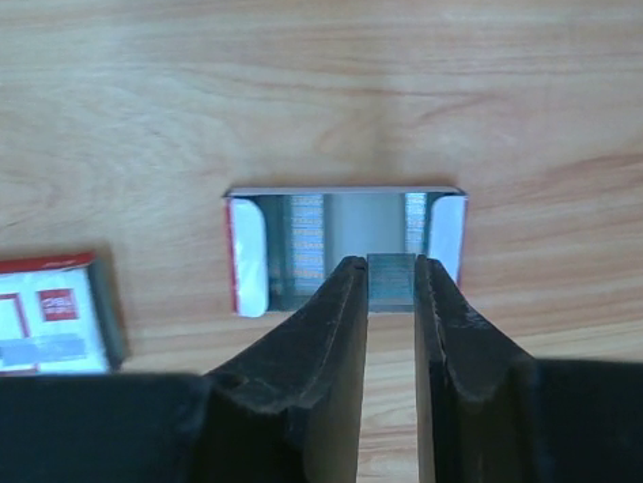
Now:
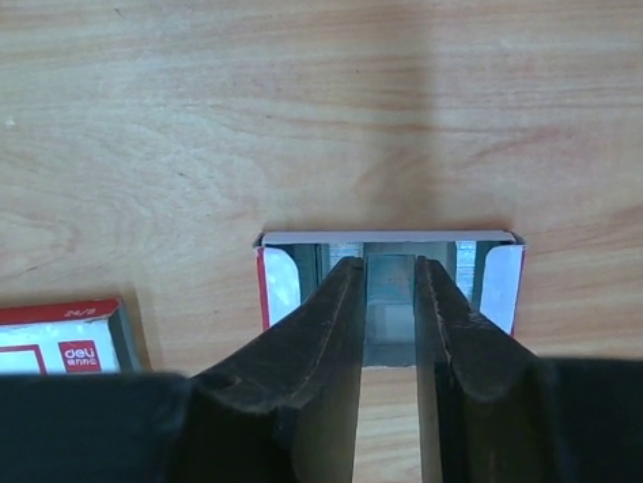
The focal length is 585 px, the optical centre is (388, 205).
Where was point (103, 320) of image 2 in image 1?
[81, 269]
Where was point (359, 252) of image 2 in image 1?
[320, 203]
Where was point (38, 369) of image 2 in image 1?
[18, 318]
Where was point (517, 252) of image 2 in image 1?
[460, 202]
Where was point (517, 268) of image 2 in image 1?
[461, 219]
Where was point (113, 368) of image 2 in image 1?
[89, 315]
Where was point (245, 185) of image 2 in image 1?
[214, 144]
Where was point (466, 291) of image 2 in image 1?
[416, 241]
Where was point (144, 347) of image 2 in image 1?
[118, 299]
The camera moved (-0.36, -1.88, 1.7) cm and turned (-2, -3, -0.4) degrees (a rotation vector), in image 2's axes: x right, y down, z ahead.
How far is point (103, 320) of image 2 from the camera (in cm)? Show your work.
In image 1: (81, 269)
Lens distortion: small
Corrected for the turn = (81, 269) rotated by (2, 3, 0.4) degrees = (120, 245)
Disparity in y = 245 - 320 = -75 px
Pixels from centre = 245 - 205 = 40 px
Depth = (focal length * move down - pixels from centre * move ahead) / disparity = (585 * (-1.88) - 40 * 1.7) / (-75) = (-1099.8 - 68) / (-75) = -1167.8 / (-75) = 15.6 cm
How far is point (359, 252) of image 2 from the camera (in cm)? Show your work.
In image 1: (320, 203)
Lens distortion: small
Corrected for the turn = (320, 203) rotated by (2, 3, 0.4) degrees = (351, 182)
Disparity in y = 182 - 252 = -70 px
Pixels from centre = 182 - 205 = -23 px
Depth = (focal length * move down - pixels from centre * move ahead) / disparity = (585 * (-1.88) - (-23) * 1.7) / (-70) = (-1099.8 - (-39.1)) / (-70) = -1060.7 / (-70) = 15.2 cm
